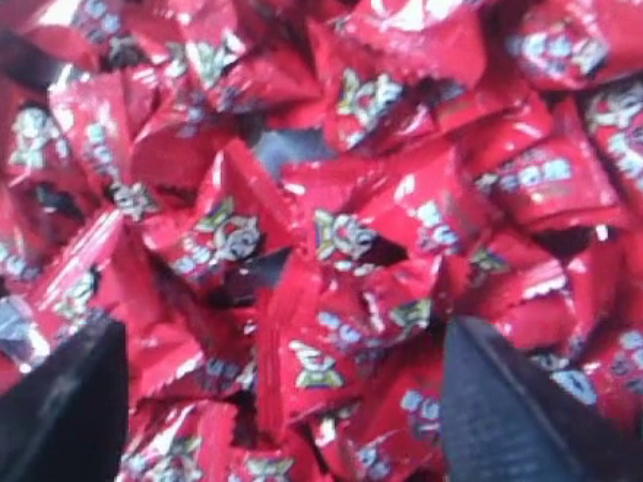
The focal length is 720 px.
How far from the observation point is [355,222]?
155mm

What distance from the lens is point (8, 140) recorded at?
16.9cm

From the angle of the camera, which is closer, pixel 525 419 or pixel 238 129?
pixel 525 419

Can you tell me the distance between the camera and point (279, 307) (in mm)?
151

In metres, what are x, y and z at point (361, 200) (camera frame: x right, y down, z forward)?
(0.008, -0.008, 0.151)

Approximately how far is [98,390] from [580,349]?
0.324 ft

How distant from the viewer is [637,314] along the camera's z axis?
0.506 feet

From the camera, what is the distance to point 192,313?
0.167 metres

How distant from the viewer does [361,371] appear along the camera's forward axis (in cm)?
15.8

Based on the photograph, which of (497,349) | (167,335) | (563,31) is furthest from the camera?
(167,335)

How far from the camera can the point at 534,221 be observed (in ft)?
0.488

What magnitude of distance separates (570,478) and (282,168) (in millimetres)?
101

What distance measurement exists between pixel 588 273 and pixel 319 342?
0.181 ft

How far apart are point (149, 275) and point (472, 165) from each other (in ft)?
0.251

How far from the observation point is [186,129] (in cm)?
16.1

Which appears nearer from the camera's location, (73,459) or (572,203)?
(73,459)

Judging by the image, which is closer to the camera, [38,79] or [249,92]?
[249,92]

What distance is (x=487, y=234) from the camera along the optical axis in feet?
0.471

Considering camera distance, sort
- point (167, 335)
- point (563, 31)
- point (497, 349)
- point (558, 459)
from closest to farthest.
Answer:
point (558, 459), point (497, 349), point (563, 31), point (167, 335)

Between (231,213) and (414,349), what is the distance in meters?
0.050

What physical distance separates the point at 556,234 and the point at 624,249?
0.013 m

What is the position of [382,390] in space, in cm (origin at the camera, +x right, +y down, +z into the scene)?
(1.3, 3.2, 15.9)

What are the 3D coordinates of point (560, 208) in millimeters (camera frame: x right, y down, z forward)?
(47, -7, 144)
